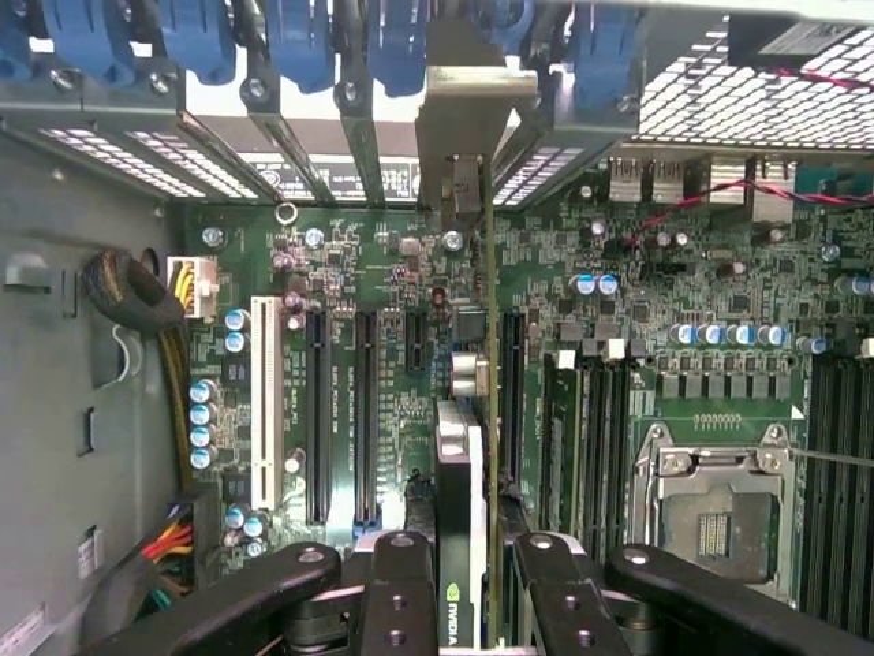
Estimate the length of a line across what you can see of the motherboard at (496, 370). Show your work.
True span ≈ 29.8 cm
Edge pixels: (192, 351), (864, 394)
Span in pixels = √((864 - 192)² + (394 - 351)²) = 673 px
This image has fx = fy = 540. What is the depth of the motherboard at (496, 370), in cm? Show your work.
Depth = focal length × true span / span in pixels = 540 × 29.8 / 673 = 23.9 cm
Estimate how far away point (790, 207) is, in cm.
20.8
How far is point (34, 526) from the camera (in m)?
0.14
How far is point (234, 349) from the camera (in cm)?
21.9
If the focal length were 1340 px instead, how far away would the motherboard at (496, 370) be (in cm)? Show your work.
Depth = focal length × true span / span in pixels = 1340 × 29.8 / 673 = 59.3 cm
